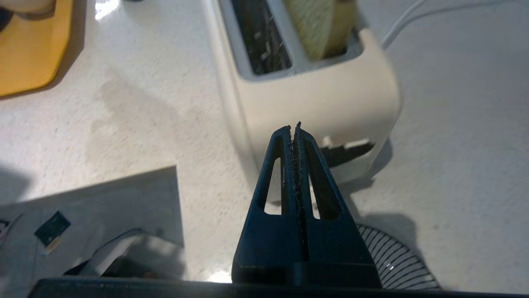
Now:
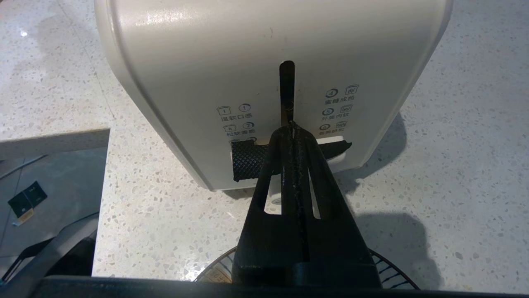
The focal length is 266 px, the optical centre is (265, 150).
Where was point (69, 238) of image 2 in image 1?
[102, 259]
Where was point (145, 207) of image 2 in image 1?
[215, 220]
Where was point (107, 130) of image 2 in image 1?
[174, 166]
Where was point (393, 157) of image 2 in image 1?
[384, 164]
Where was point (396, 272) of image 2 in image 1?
[394, 242]
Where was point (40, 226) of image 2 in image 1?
[68, 252]
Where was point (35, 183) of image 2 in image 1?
[57, 212]
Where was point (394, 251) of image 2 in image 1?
[393, 229]
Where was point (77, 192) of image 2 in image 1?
[98, 216]
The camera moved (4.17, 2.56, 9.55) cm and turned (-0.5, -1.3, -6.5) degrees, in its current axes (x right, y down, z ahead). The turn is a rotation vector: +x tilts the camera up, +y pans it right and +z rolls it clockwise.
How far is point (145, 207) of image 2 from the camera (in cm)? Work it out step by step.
Match in image 1: (215, 220)
Lens distortion: small
Without the rotation = (215, 220) rotated by (0.5, 1.3, 6.5) degrees = (214, 212)
Parallax in x = 214 − 145 = 69 px
Pixels from centre = 214 − 265 = -51 px
Depth = (focal length × move right − pixels from centre × move ahead) ÷ parallax = (266 × 4.17 − (-51) × 9.55) ÷ 69 = (1109.22 − (-487.05)) ÷ 69 = 1596.27 ÷ 69 = 23.1 cm
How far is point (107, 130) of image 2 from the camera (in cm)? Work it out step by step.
Match in image 1: (174, 166)
Lens distortion: small
Without the rotation = (174, 166) rotated by (0.5, 1.3, 6.5) degrees = (180, 154)
Parallax in x = 180 − 107 = 73 px
Pixels from centre = 180 − 265 = -85 px
Depth = (focal length × move right − pixels from centre × move ahead) ÷ parallax = (266 × 4.17 − (-85) × 9.55) ÷ 73 = (1109.22 − (-811.75)) ÷ 73 = 1920.97 ÷ 73 = 26.3 cm
